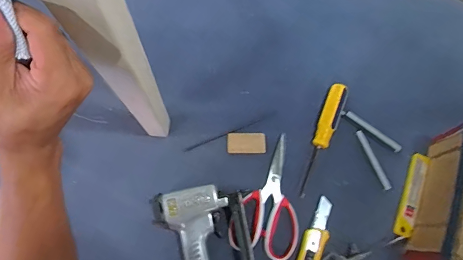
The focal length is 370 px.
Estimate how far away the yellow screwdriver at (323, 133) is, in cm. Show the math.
Edges: (342, 84), (300, 197)
Actual size parallel to the image plane ≈ 19.5 cm
Size in pixels = √((342 − 300)² + (197 − 84)²) = 121 px
Distance from the camera = focal length × actual size ÷ size in pixels = 370 × 19.5 ÷ 121 = 59.6 cm
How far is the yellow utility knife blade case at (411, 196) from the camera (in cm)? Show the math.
Edges: (421, 154), (400, 238)
Actual size parallel to the image plane ≈ 13.7 cm
Size in pixels = √((421 − 400)² + (238 − 154)²) = 87 px
Distance from the camera = focal length × actual size ÷ size in pixels = 370 × 13.7 ÷ 87 = 58.3 cm
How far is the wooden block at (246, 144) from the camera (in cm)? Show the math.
Edges: (226, 144), (266, 144)
Actual size parallel to the image plane ≈ 6.4 cm
Size in pixels = 266 − 226 = 40 px
Distance from the camera = focal length × actual size ÷ size in pixels = 370 × 6.4 ÷ 40 = 59.2 cm
